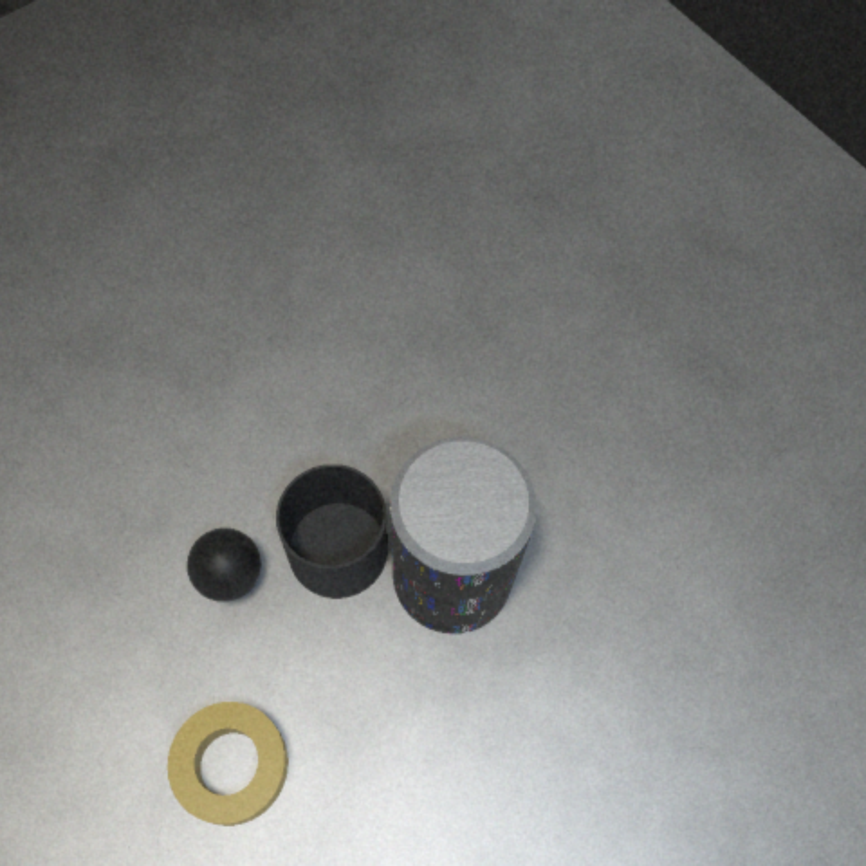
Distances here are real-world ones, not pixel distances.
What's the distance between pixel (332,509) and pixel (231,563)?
Around 3 in.
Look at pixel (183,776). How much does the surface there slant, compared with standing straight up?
Around 90°.
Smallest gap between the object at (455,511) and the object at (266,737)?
Around 4 in.
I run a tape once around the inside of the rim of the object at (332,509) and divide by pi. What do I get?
Around 2 in.
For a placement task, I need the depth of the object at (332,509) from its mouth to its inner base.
Around 2 in.
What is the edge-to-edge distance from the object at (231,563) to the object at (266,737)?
Around 2 in.
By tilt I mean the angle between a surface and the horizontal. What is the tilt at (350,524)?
Around 0°.
